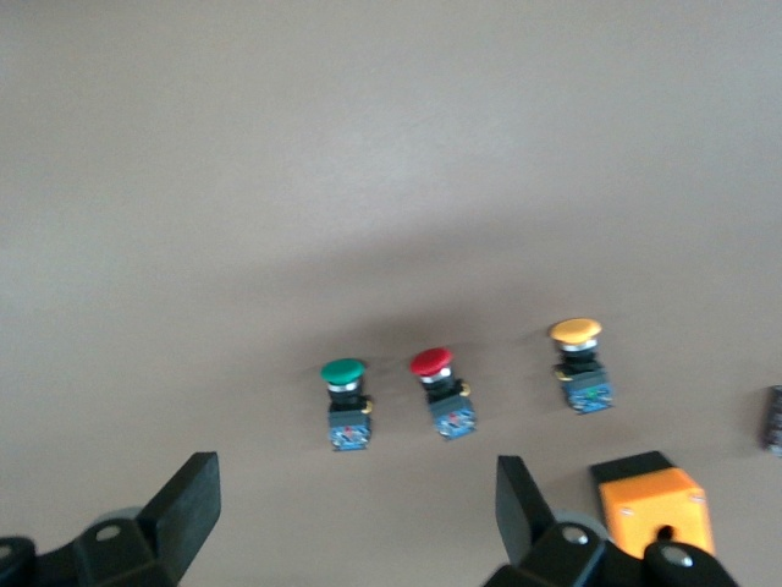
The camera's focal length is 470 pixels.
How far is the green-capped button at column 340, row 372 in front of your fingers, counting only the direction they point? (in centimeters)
25.5

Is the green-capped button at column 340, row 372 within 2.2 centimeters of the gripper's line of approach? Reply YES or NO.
NO

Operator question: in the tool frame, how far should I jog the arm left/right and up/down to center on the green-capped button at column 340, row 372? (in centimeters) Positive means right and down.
-3.5, 3.8

